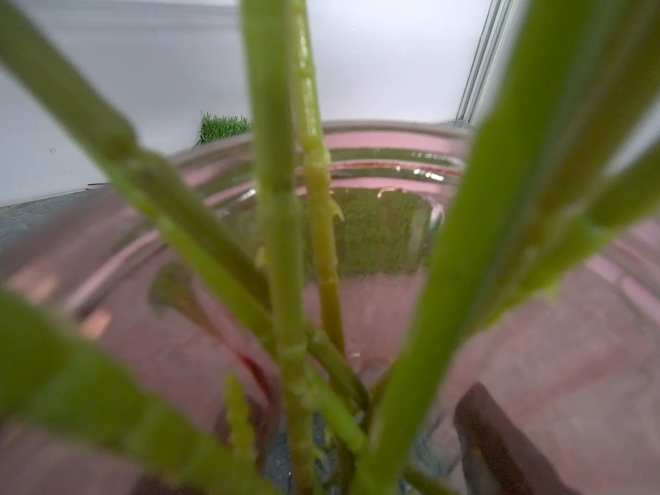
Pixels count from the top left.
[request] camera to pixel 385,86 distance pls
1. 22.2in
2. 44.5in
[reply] 1
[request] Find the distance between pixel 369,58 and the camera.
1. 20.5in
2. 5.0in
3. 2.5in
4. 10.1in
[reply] 1
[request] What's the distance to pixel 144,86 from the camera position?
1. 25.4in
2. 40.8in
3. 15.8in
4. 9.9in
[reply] 3
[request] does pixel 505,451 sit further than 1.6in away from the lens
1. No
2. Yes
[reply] 2
